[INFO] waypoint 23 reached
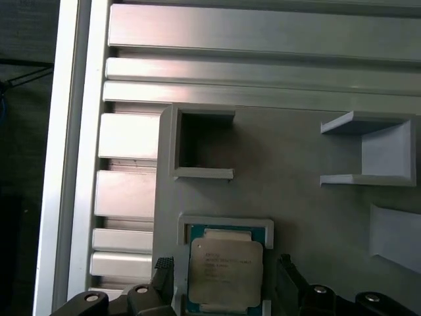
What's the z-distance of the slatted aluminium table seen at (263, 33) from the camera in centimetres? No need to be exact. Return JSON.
{"estimate_cm": 18}
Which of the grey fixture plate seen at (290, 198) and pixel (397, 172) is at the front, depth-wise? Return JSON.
{"estimate": "pixel (397, 172)"}
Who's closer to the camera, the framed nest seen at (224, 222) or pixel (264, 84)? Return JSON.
{"estimate": "framed nest seen at (224, 222)"}
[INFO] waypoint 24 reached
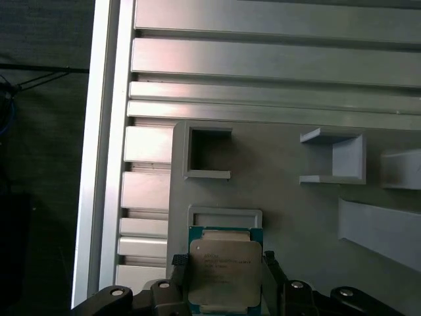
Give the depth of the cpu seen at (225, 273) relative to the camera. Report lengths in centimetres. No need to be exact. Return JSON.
{"estimate_cm": 15}
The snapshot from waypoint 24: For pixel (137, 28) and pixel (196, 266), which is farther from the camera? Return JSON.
{"estimate": "pixel (137, 28)"}
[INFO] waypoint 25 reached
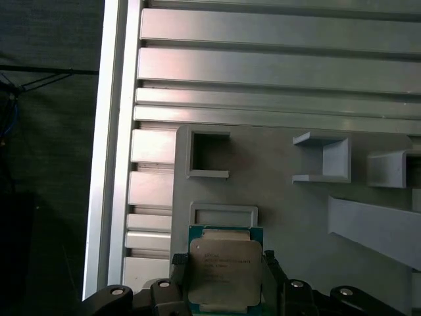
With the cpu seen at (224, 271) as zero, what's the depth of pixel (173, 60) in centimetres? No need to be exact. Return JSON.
{"estimate_cm": 10}
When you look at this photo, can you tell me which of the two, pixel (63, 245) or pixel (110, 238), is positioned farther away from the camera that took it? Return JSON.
{"estimate": "pixel (63, 245)"}
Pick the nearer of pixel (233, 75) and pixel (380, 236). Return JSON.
{"estimate": "pixel (380, 236)"}
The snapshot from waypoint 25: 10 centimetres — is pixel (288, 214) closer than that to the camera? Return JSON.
{"estimate": false}
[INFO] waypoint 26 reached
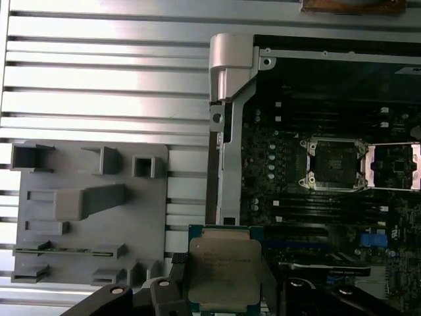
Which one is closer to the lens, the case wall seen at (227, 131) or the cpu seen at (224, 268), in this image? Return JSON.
{"estimate": "cpu"}
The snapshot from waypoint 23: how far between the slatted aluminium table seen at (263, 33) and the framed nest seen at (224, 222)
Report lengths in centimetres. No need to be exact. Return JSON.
{"estimate_cm": 13}
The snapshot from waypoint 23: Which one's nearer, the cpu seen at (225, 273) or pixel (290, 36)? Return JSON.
{"estimate": "cpu seen at (225, 273)"}
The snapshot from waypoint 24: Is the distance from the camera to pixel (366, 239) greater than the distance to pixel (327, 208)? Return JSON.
{"estimate": false}
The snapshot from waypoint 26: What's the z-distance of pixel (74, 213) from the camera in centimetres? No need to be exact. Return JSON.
{"estimate_cm": 24}
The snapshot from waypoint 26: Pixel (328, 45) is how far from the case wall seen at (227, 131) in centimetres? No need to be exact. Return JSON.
{"estimate_cm": 11}
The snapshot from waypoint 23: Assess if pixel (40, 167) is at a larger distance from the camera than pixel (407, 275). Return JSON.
{"estimate": true}
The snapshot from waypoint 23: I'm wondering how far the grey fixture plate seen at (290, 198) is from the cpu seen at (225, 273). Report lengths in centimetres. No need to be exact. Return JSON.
{"estimate_cm": 6}
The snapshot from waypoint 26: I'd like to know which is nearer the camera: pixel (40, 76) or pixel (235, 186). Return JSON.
{"estimate": "pixel (235, 186)"}
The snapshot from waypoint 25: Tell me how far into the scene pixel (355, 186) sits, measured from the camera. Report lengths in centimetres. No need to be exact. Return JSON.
{"estimate_cm": 24}
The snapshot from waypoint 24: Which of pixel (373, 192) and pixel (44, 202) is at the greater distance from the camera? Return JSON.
{"estimate": "pixel (44, 202)"}
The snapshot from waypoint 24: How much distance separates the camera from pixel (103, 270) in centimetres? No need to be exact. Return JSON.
{"estimate_cm": 22}
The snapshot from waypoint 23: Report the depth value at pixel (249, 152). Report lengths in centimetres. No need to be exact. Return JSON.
{"estimate_cm": 17}
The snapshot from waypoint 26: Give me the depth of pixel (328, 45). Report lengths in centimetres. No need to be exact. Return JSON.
{"estimate_cm": 22}
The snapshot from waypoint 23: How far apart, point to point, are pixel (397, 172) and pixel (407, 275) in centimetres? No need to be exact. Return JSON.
{"estimate_cm": 8}
